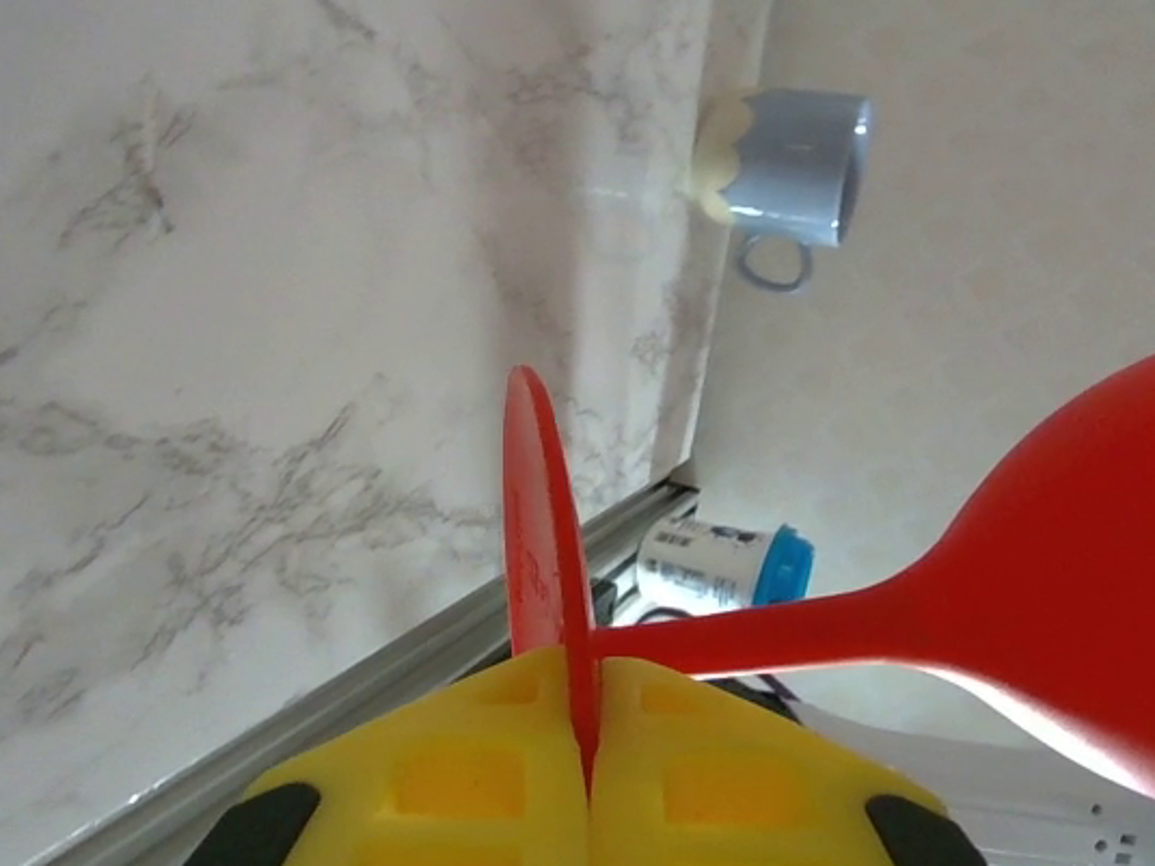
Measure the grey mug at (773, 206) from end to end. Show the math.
Real size ≈ 12.6 cm
Edges: (762, 285), (790, 89)
Apparent size = √((790 − 762)² + (285 − 89)²) = 198 px
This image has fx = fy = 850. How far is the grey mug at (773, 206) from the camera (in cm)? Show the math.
Depth = focal length × real size ÷ apparent size = 850 × 12.6 ÷ 198 = 54.1 cm
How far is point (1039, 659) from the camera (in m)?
0.111
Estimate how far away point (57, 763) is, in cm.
19.8
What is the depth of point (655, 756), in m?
0.069
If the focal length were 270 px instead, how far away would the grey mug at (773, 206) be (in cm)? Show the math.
Depth = focal length × real size ÷ apparent size = 270 × 12.6 ÷ 198 = 17.2 cm
